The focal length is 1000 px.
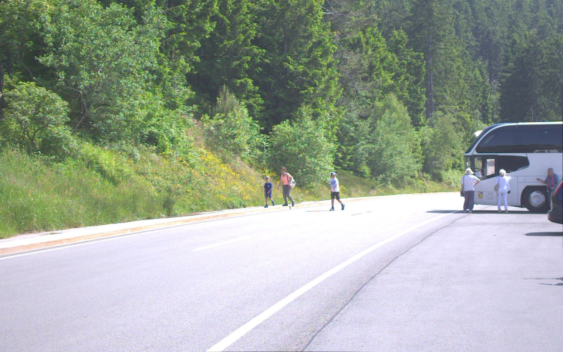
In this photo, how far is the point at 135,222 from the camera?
30719 millimetres

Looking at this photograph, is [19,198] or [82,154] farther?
[82,154]

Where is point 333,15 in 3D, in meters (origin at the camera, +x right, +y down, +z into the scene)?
(4.29, -12.43, 79.92)

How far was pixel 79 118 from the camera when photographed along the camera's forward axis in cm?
3347

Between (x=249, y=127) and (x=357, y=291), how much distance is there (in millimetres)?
40035

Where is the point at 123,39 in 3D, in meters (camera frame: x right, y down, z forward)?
(-5.96, -5.01, 38.24)

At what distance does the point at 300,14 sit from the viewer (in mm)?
66564

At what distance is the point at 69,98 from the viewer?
3254 cm

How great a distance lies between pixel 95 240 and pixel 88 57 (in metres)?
15.4

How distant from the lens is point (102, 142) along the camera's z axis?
37179 mm

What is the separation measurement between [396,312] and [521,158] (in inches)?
1134

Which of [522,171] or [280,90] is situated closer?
[522,171]

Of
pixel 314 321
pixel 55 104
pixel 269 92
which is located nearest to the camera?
pixel 314 321

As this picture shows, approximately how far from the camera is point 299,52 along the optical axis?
220 ft

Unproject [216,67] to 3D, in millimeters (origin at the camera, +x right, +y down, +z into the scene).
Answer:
(-3976, -6569, 63632)

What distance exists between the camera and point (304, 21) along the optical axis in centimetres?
6642

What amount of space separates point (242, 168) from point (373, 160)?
2656 cm

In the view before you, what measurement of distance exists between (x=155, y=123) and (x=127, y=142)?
1.63m

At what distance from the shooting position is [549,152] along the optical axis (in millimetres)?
37661

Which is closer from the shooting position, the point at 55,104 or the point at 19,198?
the point at 19,198

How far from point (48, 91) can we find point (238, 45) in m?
31.9

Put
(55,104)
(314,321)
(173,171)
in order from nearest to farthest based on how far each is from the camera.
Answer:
(314,321) < (55,104) < (173,171)

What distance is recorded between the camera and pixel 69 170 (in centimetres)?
3206
